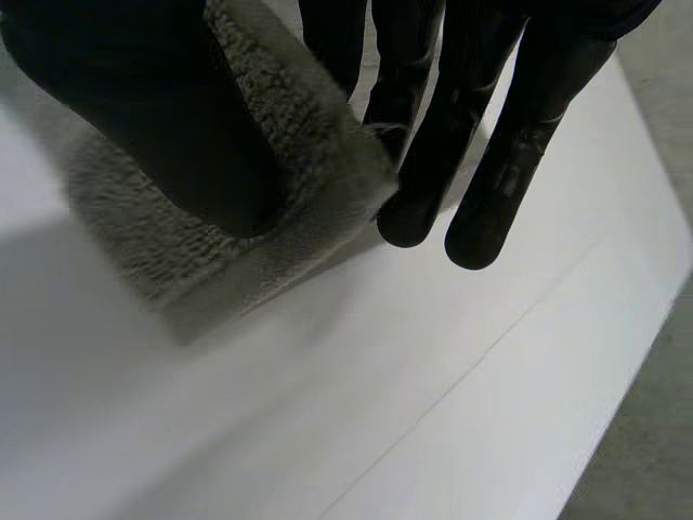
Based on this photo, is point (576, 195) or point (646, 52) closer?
point (576, 195)

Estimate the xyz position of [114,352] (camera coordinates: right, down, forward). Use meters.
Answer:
(-0.100, 0.042, 0.186)

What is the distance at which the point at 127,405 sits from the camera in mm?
185

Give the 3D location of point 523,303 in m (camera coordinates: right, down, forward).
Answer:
(0.135, 0.035, 0.317)

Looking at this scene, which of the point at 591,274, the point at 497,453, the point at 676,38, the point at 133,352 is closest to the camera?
the point at 133,352

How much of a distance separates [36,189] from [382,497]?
227 millimetres

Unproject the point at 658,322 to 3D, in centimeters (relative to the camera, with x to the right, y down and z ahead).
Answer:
(32.4, 6.7, 43.3)

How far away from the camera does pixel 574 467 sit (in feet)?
1.024

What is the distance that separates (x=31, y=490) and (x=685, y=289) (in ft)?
2.040

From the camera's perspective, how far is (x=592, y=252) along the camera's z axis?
385mm

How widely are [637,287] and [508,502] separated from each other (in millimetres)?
270

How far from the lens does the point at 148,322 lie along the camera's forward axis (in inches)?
7.62

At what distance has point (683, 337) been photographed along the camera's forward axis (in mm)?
667

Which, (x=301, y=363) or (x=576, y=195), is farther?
(x=576, y=195)

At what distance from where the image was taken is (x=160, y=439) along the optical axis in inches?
7.42

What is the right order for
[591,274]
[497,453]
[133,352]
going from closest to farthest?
[133,352] → [497,453] → [591,274]

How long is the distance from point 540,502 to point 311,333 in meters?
0.206

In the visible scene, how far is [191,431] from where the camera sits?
195 millimetres

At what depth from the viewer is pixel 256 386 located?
0.212 metres

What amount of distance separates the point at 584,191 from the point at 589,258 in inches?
2.69

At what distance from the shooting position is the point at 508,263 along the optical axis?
12.49 inches

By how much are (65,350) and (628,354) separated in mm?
428

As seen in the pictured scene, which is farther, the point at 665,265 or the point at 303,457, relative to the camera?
the point at 665,265
